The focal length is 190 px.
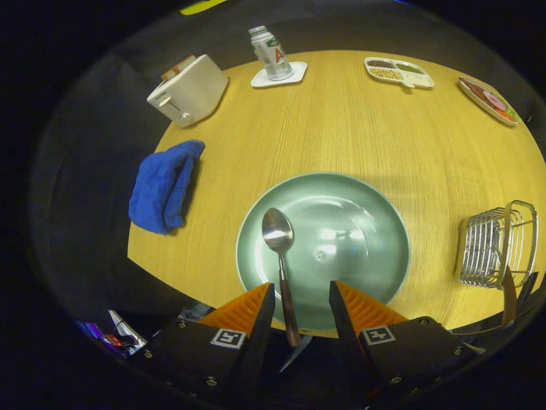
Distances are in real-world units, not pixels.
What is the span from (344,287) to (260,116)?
34.8 cm

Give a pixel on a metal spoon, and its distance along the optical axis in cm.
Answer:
(277, 233), 21.5 cm

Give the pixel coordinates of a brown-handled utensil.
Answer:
(509, 299)

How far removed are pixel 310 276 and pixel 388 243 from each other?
0.322 feet

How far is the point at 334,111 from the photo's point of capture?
267 millimetres

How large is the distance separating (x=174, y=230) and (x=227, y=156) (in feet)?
0.607

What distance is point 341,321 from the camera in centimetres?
8.6

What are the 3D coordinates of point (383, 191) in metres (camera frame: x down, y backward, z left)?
(-0.020, -0.200, -0.135)

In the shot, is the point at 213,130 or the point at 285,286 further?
the point at 213,130

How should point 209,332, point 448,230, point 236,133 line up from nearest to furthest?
point 209,332
point 448,230
point 236,133

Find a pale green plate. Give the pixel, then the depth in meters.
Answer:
(366, 228), 0.185 meters

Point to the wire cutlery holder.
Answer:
(494, 247)

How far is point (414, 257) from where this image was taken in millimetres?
162

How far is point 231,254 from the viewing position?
0.829 feet

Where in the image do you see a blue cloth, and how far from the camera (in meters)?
[164, 185], 0.266 meters

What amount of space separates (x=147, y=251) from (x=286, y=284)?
34.7 centimetres

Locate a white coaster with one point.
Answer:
(299, 72)

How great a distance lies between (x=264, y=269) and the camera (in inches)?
8.56

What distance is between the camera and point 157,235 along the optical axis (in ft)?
1.104

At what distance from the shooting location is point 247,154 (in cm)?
30.1

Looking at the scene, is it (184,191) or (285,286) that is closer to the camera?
(285,286)

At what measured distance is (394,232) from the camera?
16.1cm

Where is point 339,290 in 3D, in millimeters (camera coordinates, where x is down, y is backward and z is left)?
(74, -121, -48)
